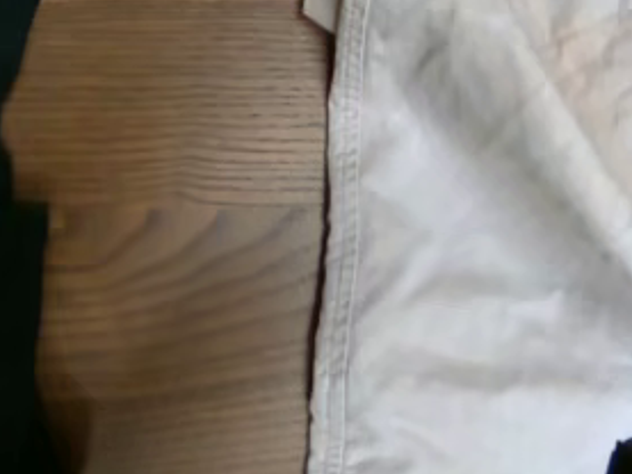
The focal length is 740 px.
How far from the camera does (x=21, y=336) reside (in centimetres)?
29.5

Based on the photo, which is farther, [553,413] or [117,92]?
[553,413]

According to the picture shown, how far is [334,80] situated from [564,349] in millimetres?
157

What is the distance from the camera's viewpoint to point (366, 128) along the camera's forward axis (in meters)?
0.326

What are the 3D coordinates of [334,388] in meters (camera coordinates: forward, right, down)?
(0.329, 0.007, 0.066)

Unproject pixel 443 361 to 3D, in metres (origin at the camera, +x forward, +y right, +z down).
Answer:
(0.334, 0.055, 0.054)

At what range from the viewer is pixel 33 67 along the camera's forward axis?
0.307m

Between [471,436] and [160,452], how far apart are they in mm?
136

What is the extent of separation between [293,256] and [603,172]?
14.4 centimetres

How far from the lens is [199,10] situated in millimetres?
315

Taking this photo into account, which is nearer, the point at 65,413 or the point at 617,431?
the point at 65,413

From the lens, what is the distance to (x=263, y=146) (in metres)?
0.321

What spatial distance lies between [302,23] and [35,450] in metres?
0.212

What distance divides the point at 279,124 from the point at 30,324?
134mm

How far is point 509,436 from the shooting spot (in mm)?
340

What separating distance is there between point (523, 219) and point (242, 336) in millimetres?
134

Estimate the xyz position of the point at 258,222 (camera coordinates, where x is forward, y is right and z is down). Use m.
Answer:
(0.322, -0.025, -0.007)

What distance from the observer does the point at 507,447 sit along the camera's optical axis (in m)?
0.340

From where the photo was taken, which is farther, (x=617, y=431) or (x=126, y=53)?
(x=617, y=431)

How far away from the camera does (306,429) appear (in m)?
0.328

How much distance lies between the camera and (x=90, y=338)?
31.5 cm
